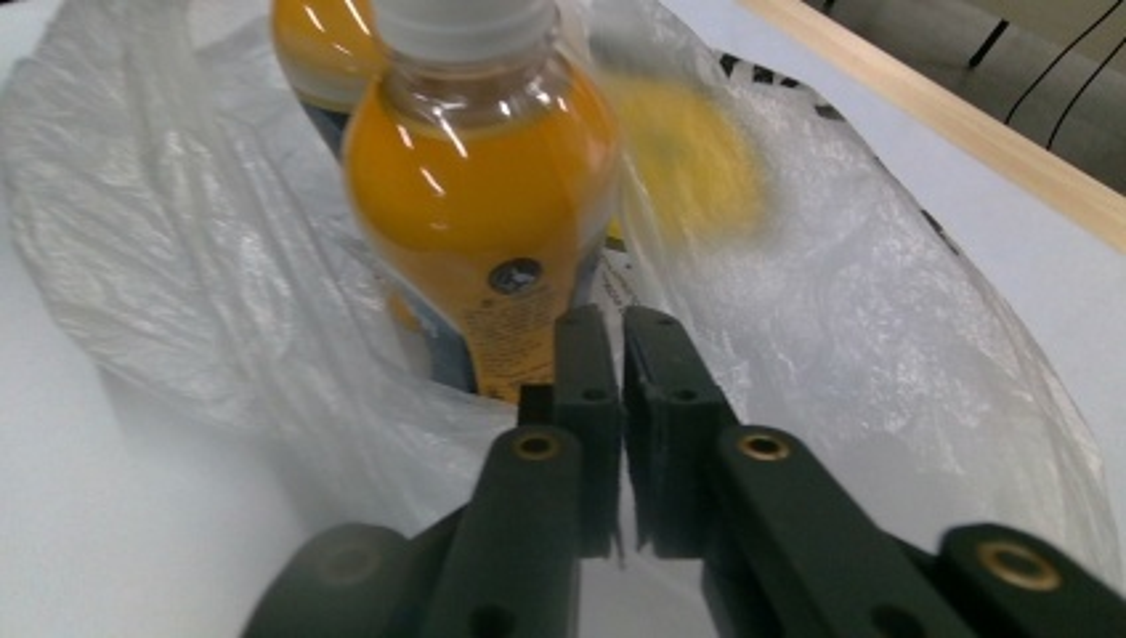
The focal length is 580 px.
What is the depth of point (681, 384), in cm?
8.1
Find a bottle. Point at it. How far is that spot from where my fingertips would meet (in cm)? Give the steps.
Where the fingertips would meet: pixel (607, 352), depth ≈ 11.2 cm
Bottle: pixel (482, 147), depth ≈ 10.5 cm
Forward = object depth - fingertip depth = 10.5 - 11.2 = -0.7 cm
Right of the fingertips ≈ -2.3 cm
Down from the fingertips ≈ -3.8 cm
Total distance = sqrt(forward^2 + right^2 + down^2) = sqrt((-0.7)^2 + (-2.3)^2 + (-3.8)^2) = 4.5 cm
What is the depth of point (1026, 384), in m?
0.211
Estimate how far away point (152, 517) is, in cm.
19.7
